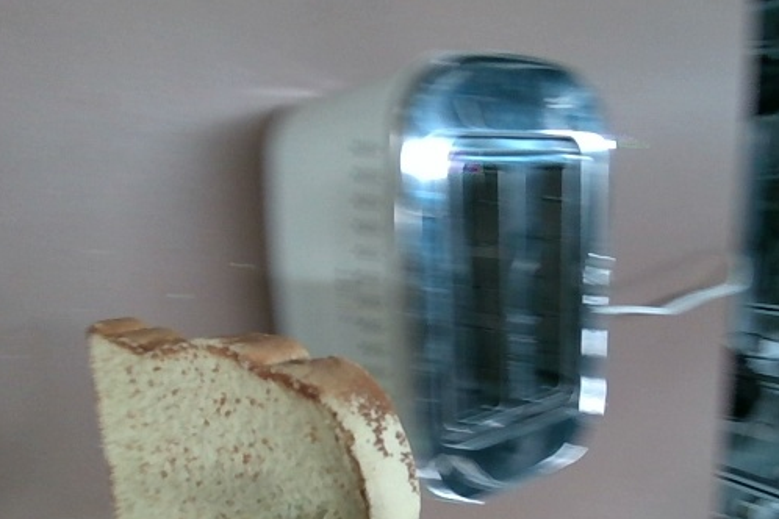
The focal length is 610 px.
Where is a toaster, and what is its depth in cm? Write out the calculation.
Position in the image: (438, 191)
Edges: (431, 490), (442, 54)
Span in pixels = sqrt((442 - 431)^2 + (490 - 54)^2) = 436 px
Real span ≈ 22.3 cm
Depth = focal length * real span / span in pixels = 610 * 22.3 / 436 = 31.2 cm
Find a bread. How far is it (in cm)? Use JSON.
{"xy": [255, 454], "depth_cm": 16.4}
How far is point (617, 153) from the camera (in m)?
0.638
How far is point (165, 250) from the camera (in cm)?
39.6
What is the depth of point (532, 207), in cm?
33.9
